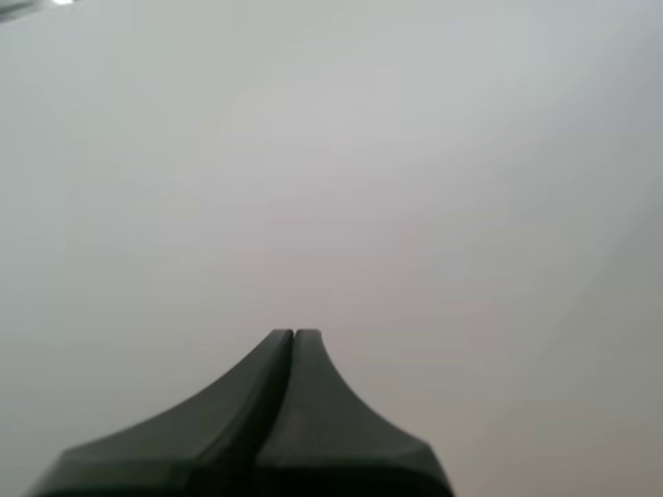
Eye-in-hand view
Q1. Tell me how far into the scene the surface at (93, 196) sits, measured from the camera.
Options: 34.9 in | 17.0 in
A1. 17.0 in

Q2. Tell me how far into the scene the surface at (125, 424) sits, measured from the camera.
Options: 27.8 in | 17.4 in | 10.9 in | 44.5 in
A2. 17.4 in

Q3. Tell me how far into the scene the surface at (92, 94) sits, measured from the camera.
Options: 59.1 in | 31.7 in | 17.0 in
A3. 17.0 in

Q4. Tell me how far into the scene the surface at (293, 165) sits, measured from the camera.
Options: 17.0 in | 8.5 in
A4. 17.0 in

Q5. Tell me how far into the scene the surface at (287, 180) sits, measured from the camera.
Options: 26.3 in | 17.0 in
A5. 17.0 in

Q6. Tell me how far into the scene the surface at (598, 462) sits, measured from the camera.
Options: 17.8 in | 35.3 in | 69.9 in | 138.7 in
A6. 17.8 in

Q7. What depth would a depth sensor at the camera report for the surface at (616, 331)?
Options: 43.0 in | 27.5 in | 17.5 in
A7. 17.5 in

